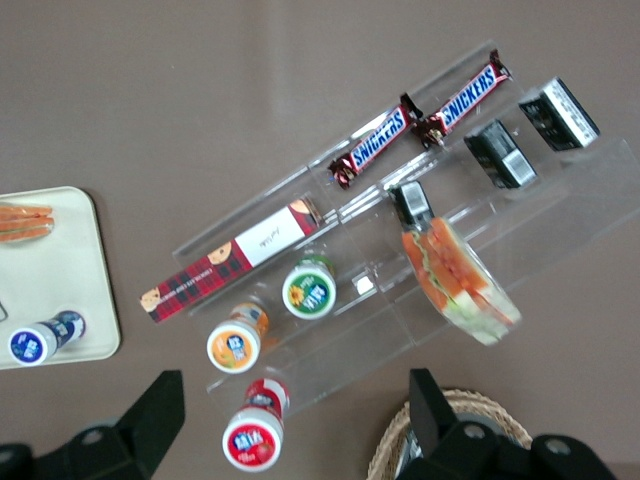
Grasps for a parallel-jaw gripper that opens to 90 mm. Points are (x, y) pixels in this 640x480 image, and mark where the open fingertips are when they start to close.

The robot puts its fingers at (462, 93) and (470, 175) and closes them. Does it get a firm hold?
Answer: No

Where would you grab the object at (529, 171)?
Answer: [[479, 120], [515, 192]]

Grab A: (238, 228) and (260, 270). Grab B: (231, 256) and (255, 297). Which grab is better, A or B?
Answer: A

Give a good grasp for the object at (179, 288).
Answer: [[226, 238], [249, 273]]

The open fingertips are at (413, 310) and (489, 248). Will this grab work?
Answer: Yes

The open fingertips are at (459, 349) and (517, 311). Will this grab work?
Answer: No

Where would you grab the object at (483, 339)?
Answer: [[419, 307], [489, 258]]

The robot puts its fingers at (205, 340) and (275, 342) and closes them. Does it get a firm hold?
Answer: Yes

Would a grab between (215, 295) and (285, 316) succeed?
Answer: No

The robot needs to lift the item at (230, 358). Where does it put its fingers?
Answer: [[210, 320], [267, 356]]

